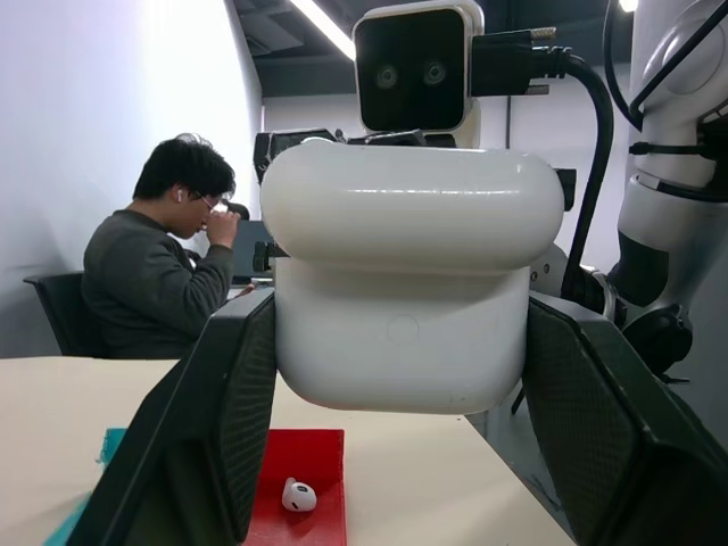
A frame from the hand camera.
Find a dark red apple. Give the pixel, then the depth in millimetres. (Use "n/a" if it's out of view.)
n/a
What depth does the camera see pixel 315,518 at?
268 mm
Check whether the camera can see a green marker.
no
Point to the small glossy white rounded case. (Use "n/a" if it's out of view.)
404,295
